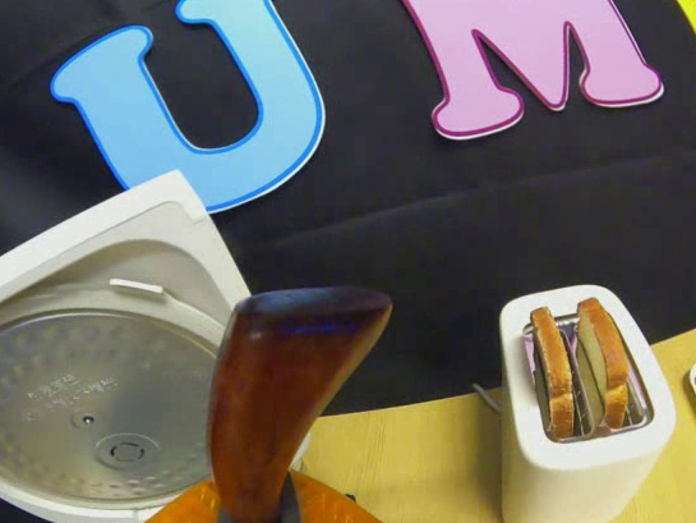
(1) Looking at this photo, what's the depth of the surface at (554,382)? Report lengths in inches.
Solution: ~10.0in
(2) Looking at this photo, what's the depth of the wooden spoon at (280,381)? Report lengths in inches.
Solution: ~3.1in
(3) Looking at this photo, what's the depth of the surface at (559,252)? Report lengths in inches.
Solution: ~20.3in
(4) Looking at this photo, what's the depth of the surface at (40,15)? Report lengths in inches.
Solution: ~13.5in
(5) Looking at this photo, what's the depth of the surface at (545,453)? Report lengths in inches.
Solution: ~9.0in
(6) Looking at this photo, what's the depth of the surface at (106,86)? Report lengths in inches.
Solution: ~15.9in
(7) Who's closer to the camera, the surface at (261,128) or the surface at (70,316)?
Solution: the surface at (70,316)
